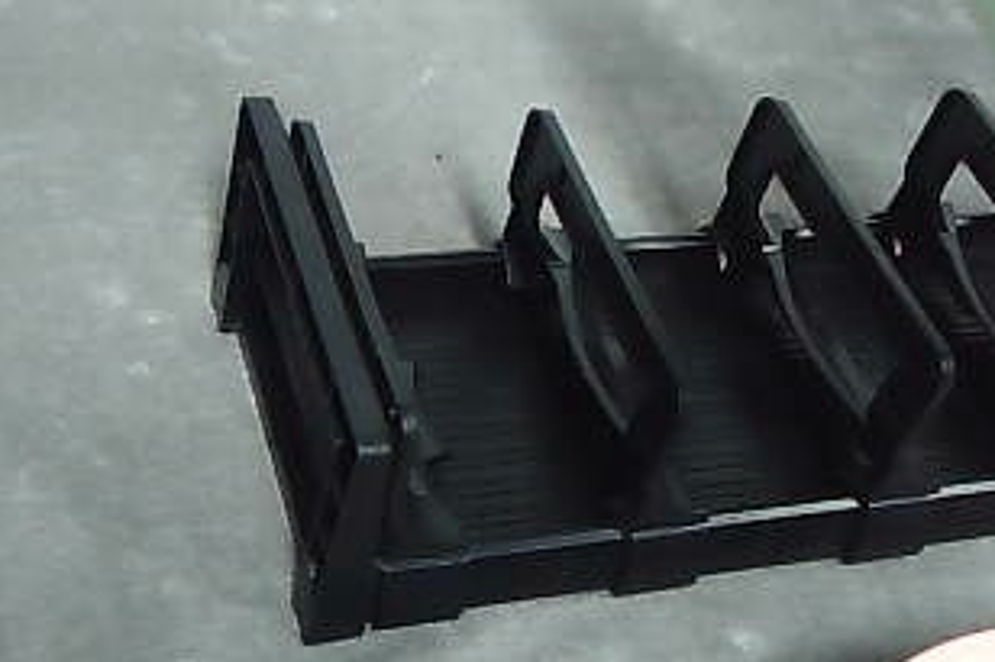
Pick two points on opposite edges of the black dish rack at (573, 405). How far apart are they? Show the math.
Physical span ≈ 12.6 cm
Edge pixels: (749, 123), (812, 558)
Span in the image = √((812 - 749)² + (558 - 123)²) = 440 px
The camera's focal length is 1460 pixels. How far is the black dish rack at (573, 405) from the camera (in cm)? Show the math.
Distance = focal length · physical span / span in the image = 1460 · 12.6 / 440 = 41.8 cm
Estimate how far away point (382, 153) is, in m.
0.490
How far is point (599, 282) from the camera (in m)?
0.374
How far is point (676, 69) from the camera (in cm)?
54.6
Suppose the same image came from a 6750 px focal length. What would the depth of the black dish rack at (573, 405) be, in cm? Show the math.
Distance = focal length · physical span / span in the image = 6750 · 12.6 / 440 = 193.3 cm
